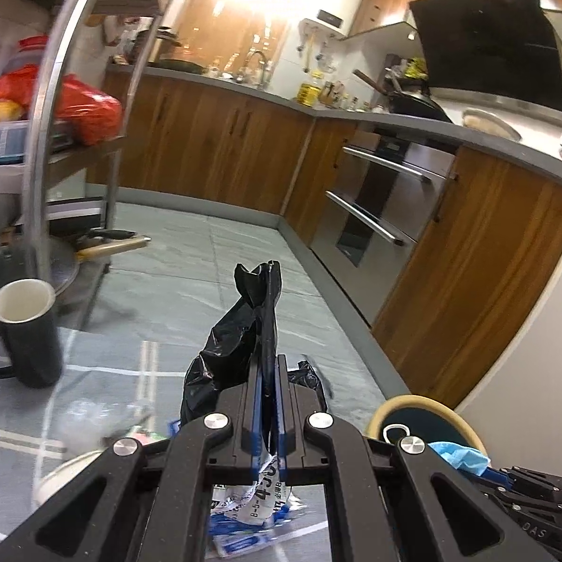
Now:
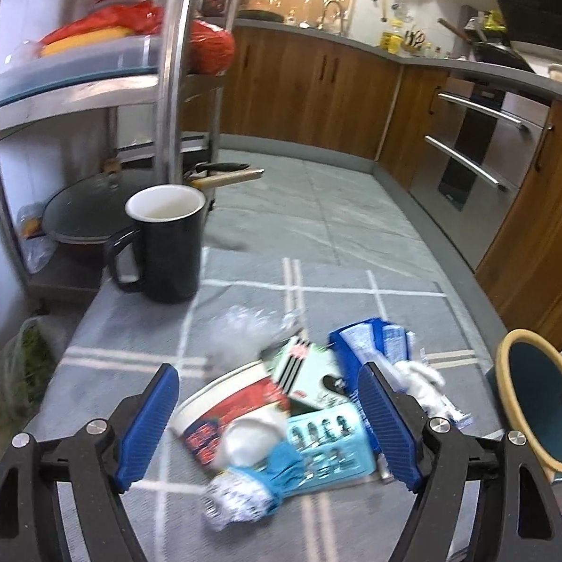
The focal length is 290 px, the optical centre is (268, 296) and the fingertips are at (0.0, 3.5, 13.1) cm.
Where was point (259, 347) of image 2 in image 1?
[101, 436]
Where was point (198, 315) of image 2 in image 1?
[59, 401]
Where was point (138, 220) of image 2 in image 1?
out of view
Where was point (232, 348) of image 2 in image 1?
[75, 437]
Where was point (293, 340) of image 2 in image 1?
[136, 428]
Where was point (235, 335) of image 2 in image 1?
[77, 427]
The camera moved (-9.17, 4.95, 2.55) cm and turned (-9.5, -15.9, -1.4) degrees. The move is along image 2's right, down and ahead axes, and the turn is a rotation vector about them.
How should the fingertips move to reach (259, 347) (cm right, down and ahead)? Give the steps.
Match in image 1: (101, 436)
Lens distortion: too large to triangulate
Estimated depth ≈ 27.0 cm
Right of the camera ≈ -0.9 cm
Down from the camera ≈ 4.9 cm
Offset = (right, down, depth) − fingertips = (-0.9, 4.9, 27.0) − (0.0, 3.5, 13.1) = (-0.9, 1.4, 13.9) cm
Between the fingers? no
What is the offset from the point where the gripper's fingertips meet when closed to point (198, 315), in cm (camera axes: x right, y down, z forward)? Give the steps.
Match in image 1: (59, 401)
Lens distortion: too large to triangulate
Estimated depth ≈ 31.6 cm
Right of the camera ≈ -7.8 cm
Down from the camera ≈ 2.2 cm
Offset = (right, down, depth) − fingertips = (-7.8, 2.2, 31.6) − (0.0, 3.5, 13.1) = (-7.8, -1.3, 18.5) cm
Between the fingers? no
